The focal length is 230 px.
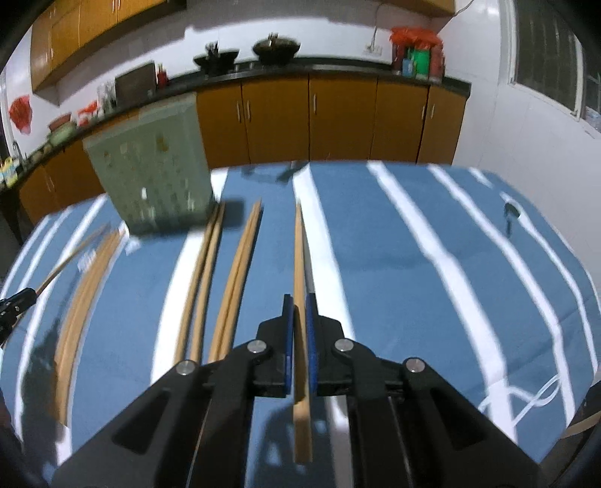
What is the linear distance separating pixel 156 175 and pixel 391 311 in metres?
0.263

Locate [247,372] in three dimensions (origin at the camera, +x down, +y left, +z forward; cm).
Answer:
(4.0, 1.6, 6.3)

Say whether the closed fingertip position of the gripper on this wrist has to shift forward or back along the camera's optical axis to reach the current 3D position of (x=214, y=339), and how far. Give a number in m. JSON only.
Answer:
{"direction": "forward", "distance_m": 0.028}

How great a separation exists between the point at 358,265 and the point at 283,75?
1265 millimetres

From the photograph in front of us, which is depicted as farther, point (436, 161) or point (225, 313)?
point (436, 161)

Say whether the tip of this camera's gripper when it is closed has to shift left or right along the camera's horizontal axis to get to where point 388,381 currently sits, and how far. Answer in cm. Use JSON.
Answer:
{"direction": "right", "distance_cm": 2.7}

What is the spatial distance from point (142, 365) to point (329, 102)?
142.4 cm

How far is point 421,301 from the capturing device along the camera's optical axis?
18.2 centimetres

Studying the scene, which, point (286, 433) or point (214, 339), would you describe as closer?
point (286, 433)

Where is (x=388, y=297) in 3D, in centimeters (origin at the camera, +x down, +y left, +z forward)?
(4.6, -7.9, 18.8)

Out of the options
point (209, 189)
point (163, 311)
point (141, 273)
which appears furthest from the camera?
point (209, 189)

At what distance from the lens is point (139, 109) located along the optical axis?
98.4 centimetres

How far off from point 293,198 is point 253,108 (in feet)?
3.764

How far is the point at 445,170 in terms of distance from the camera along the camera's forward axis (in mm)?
377

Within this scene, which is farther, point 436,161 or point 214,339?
point 436,161

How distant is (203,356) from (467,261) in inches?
11.00

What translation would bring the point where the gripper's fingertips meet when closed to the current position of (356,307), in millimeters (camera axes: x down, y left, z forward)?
(15, -46, 53)

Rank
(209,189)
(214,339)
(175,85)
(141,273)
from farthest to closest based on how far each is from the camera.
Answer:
1. (175,85)
2. (209,189)
3. (141,273)
4. (214,339)

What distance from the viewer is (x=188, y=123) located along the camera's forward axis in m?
0.178

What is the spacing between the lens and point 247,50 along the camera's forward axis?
4.069ft

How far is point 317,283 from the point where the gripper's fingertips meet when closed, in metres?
0.075

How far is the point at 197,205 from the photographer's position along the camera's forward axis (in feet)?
0.793

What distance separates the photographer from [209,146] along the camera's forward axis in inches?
50.24

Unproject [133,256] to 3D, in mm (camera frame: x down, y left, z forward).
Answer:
(15, 201, 228)

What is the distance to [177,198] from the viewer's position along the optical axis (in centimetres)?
23.0

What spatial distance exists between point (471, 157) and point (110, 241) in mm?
1942

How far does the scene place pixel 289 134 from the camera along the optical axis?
4.262 ft
